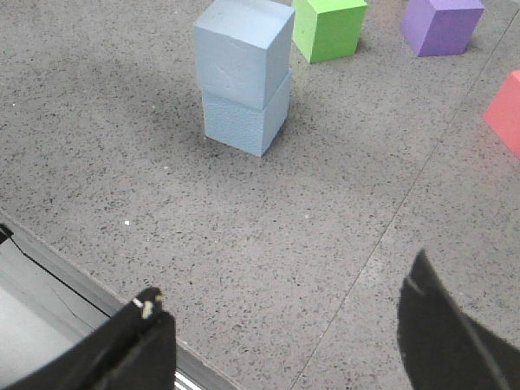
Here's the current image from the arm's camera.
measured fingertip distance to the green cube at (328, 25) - 0.406 m
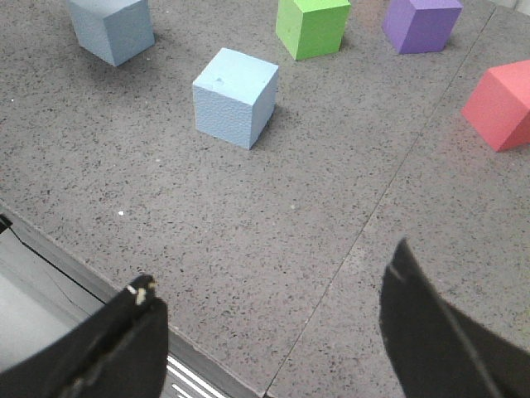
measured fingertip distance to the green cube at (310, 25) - 0.405 m
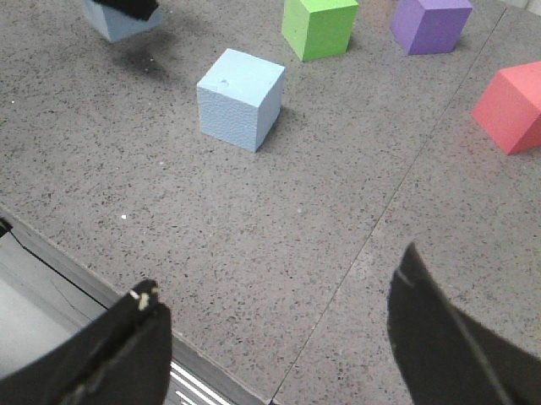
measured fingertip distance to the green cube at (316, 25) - 0.404 m
